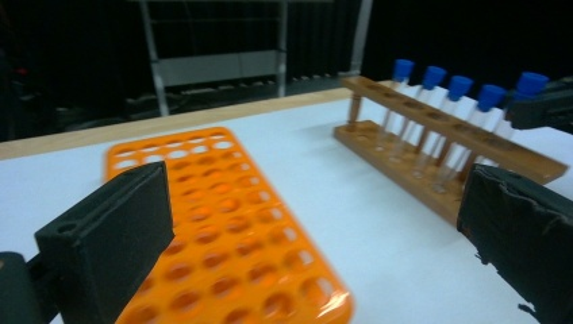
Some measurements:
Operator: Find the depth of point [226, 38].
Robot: 2.06 m
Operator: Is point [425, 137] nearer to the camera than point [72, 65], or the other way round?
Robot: Point [425, 137]
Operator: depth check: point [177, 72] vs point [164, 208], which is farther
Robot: Point [177, 72]
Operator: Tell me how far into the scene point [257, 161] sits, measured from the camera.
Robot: 0.36 m
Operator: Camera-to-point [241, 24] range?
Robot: 2.07 m
